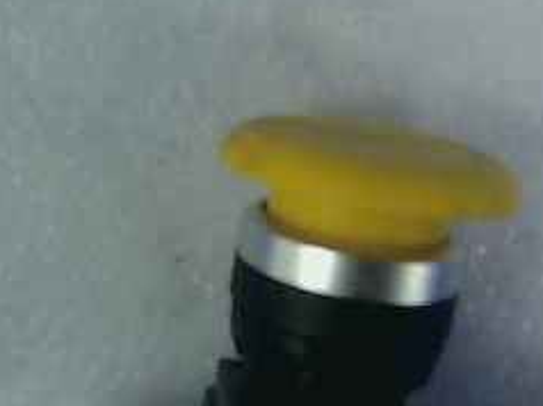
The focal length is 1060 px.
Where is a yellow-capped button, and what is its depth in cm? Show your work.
Position in the image: (363, 190)
Endpoints: (230, 167), (509, 214)
Size in the image = √((509 - 230)² + (214 - 167)²) = 283 px
True size ≈ 3.4 cm
Distance = focal length × true size / size in the image = 1060 × 3.4 / 283 = 12.7 cm
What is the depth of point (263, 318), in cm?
13.4
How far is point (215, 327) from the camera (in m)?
0.16
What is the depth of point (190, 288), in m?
0.16
